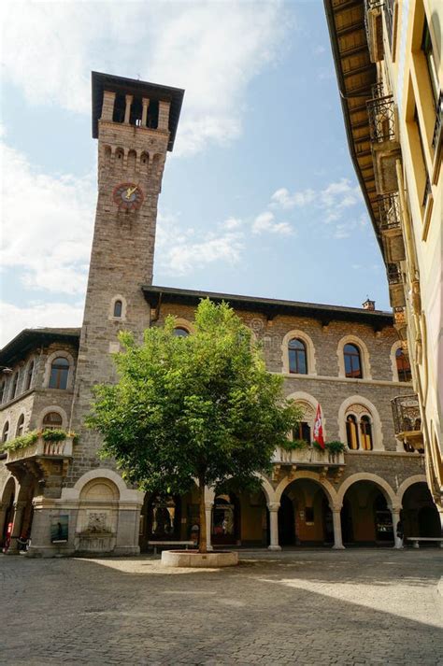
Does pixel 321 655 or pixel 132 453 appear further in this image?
pixel 132 453

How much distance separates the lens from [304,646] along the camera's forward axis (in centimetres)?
563

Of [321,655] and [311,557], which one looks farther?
[311,557]

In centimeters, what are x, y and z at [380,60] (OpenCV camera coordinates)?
(369, -632, 1143)

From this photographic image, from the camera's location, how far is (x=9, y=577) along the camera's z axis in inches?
498

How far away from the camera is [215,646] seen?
5629mm

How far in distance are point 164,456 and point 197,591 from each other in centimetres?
452

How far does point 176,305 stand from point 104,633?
17665 millimetres

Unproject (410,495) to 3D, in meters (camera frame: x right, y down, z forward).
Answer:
(9.72, 8.35, 25.36)

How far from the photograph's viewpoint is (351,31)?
12867mm

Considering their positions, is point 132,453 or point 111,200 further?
point 111,200

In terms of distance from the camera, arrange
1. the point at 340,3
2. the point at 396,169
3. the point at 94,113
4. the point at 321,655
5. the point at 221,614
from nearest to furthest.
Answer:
the point at 321,655
the point at 221,614
the point at 396,169
the point at 340,3
the point at 94,113

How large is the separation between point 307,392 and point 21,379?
559 inches

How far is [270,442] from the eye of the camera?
15.1m

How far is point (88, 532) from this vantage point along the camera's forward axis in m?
19.2

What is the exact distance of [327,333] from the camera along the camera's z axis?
24500mm

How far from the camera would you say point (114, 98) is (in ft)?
87.4

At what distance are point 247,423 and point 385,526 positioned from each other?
50.6 feet

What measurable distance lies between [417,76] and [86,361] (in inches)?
705

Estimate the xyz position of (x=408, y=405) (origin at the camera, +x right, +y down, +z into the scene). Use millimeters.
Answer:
(5547, 2158, 14617)

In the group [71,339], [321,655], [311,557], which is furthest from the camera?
[71,339]

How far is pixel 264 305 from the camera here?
23547mm

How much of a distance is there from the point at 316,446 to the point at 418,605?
13808 millimetres
